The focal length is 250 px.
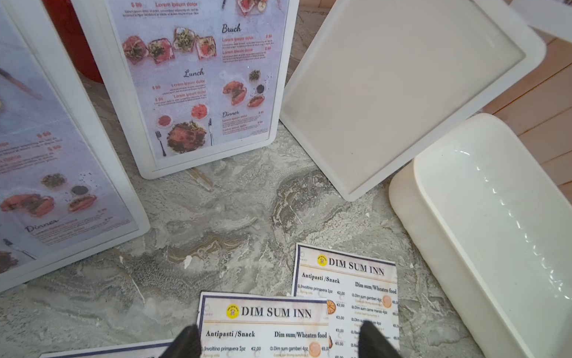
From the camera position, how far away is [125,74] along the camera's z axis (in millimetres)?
189

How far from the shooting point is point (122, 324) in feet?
0.70

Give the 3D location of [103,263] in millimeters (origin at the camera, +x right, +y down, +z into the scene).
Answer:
(-174, 76, 229)

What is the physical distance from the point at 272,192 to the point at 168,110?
0.14 meters

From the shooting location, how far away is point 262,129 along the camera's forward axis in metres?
0.31

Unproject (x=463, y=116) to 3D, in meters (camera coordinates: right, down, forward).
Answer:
(0.160, -0.052, 0.232)

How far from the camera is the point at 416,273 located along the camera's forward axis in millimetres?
331

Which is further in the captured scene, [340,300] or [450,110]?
[340,300]

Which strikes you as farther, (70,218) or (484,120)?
(484,120)

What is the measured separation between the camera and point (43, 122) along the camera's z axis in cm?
13.5

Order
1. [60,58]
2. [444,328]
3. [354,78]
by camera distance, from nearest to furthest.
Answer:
[60,58] < [354,78] < [444,328]

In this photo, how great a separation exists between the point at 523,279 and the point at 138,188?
0.55m

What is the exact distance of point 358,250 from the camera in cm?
31.8

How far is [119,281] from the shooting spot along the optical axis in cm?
22.8

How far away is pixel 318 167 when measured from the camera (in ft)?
1.14

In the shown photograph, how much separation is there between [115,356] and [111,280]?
0.201 ft

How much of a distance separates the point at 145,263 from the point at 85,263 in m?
0.05

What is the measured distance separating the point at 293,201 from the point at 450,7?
226 millimetres

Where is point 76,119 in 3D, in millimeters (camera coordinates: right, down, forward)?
(-123, -32, 143)

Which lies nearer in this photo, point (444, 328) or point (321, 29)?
point (321, 29)

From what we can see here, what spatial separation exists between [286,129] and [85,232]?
0.25 m

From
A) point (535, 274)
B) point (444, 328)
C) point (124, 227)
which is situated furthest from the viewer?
point (535, 274)

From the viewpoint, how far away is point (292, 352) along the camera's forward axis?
0.25 meters
